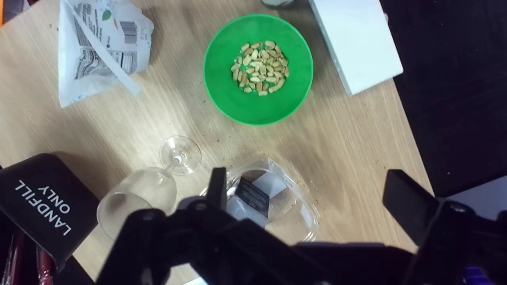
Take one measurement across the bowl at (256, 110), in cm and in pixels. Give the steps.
True size ≈ 15.9 cm
Edge pixels: (203, 69), (313, 69)
Size in pixels = 313 - 203 = 110 px
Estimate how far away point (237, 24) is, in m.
0.408
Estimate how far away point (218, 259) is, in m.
0.098
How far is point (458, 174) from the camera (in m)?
1.315
